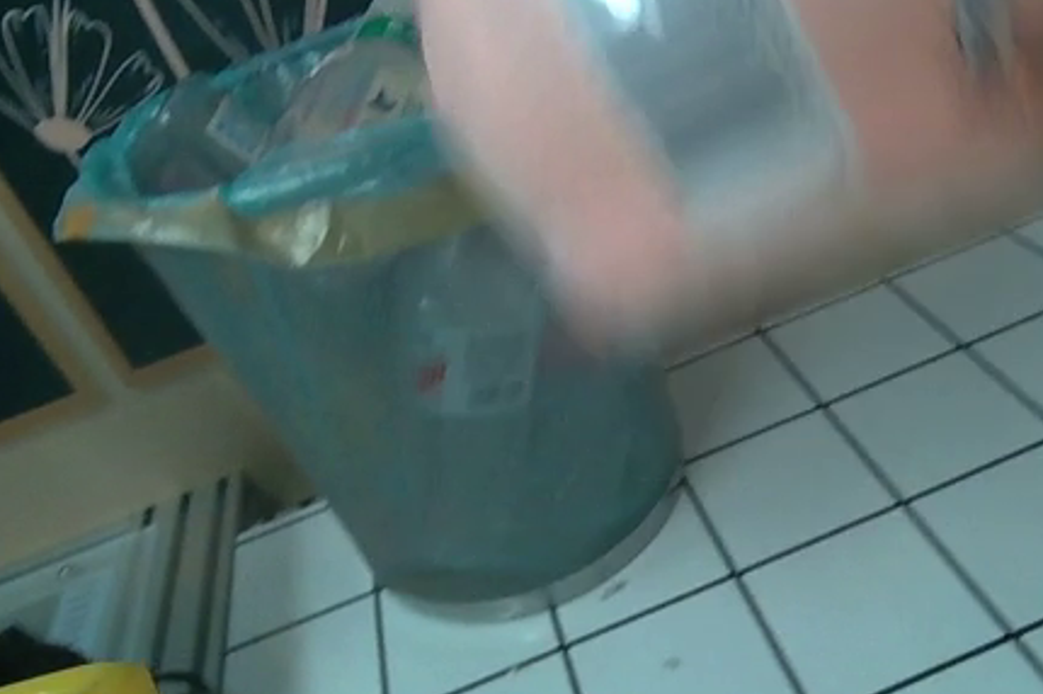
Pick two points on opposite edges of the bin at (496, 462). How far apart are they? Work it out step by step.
Real size ≈ 36.1 cm
Edge pixels: (166, 93), (611, 571)
Apparent size = √((611 − 166)² + (571 − 93)²) = 653 px
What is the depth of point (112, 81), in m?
0.583
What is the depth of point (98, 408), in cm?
68.3
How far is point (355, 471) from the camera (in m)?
0.482
